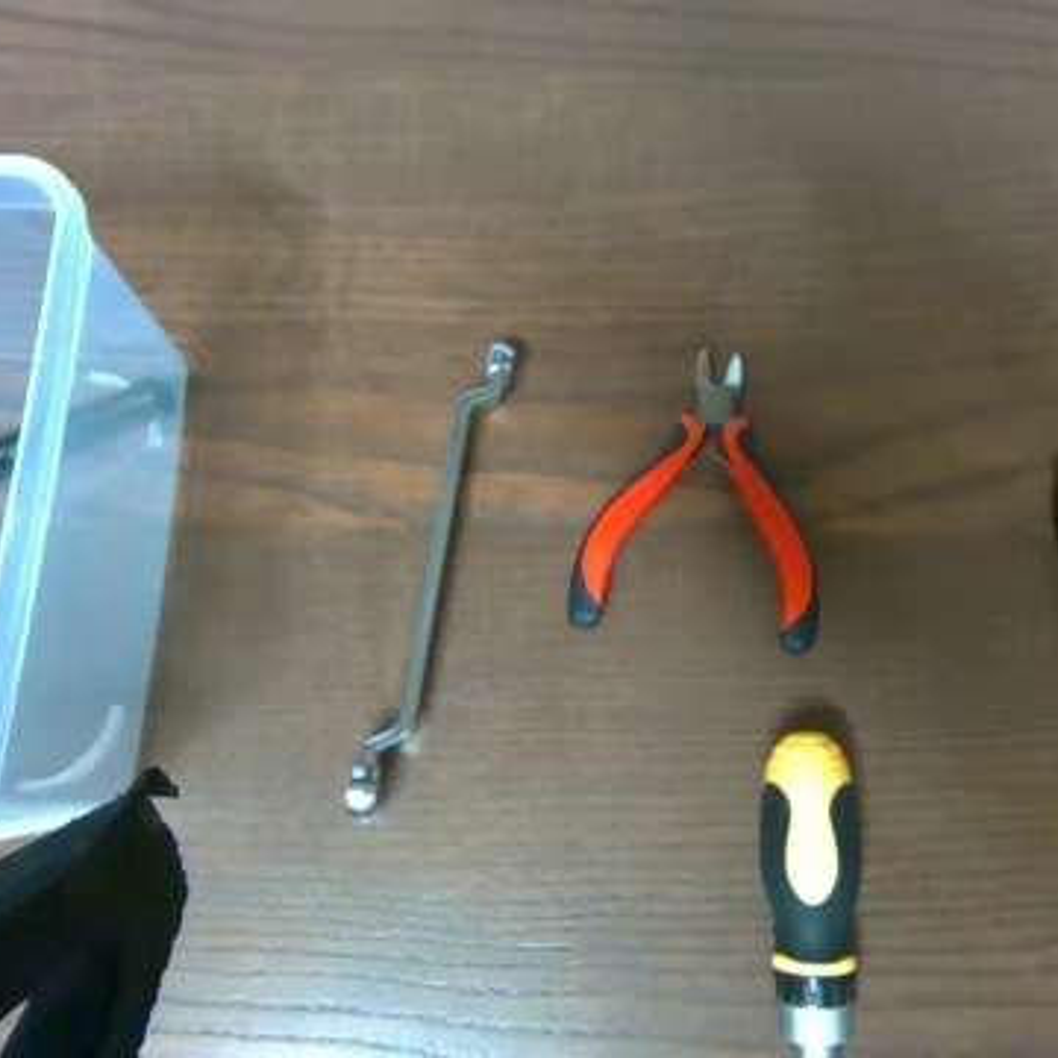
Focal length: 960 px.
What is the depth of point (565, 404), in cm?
34.2
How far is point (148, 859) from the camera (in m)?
0.090
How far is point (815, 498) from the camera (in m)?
0.331
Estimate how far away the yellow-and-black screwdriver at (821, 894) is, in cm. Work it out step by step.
True span ≈ 2.5 cm
Opposite edges: (768, 894), (856, 894)
Apparent span = 856 − 768 = 88 px
Distance from the camera = focal length × true span / apparent span = 960 × 2.5 / 88 = 27.3 cm
